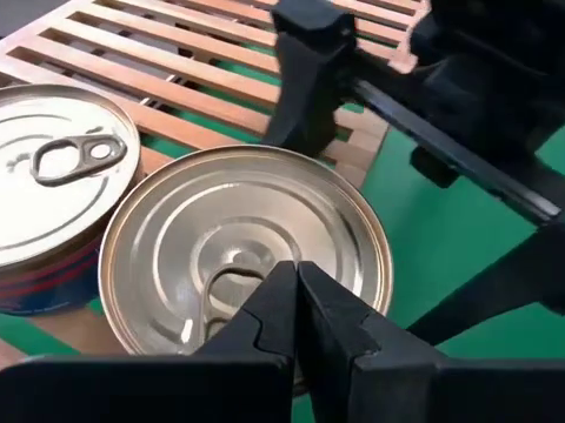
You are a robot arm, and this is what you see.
From where the picture was taken, the surface at [525, 69] is about 12.0 cm away.
From where the picture was taken, the surface at [332, 119] is about 16.4 cm away.
From where the picture was taken, the surface at [167, 283] is about 12.4 cm away.
From where the picture was taken, the surface at [193, 308] is about 12.1 cm away.
